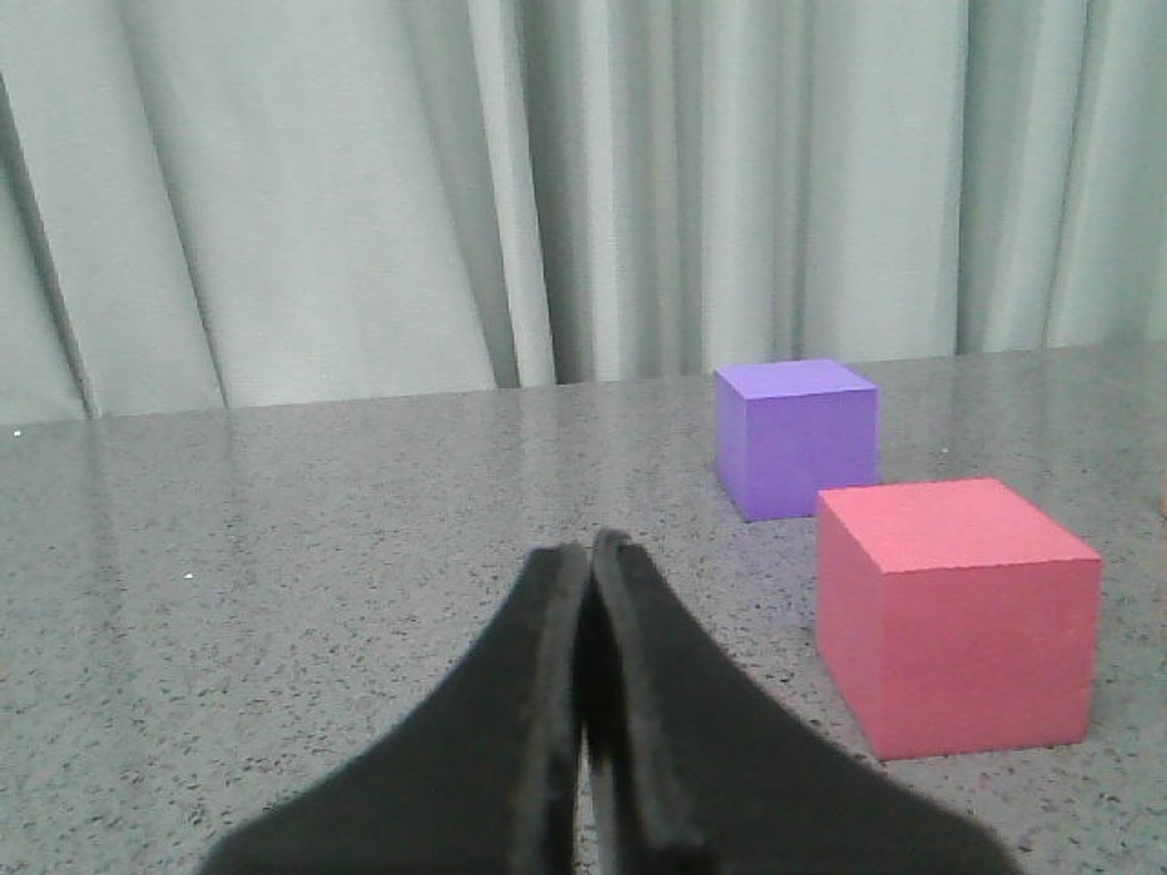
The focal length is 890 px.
To keep the pink-red cube @ column 958, row 597 in the shot while discarding one half, right or left, which half goes?
left
Making a collage where they overlap and the real depth order is kept, which of the purple cube @ column 795, row 420 or the pink-red cube @ column 958, row 597 goes behind?
the purple cube
A graduated filter darkens the photo progressively toward its top edge. Which of the pink-red cube @ column 958, row 597 or the purple cube @ column 795, row 420 gets darkened more?
the purple cube
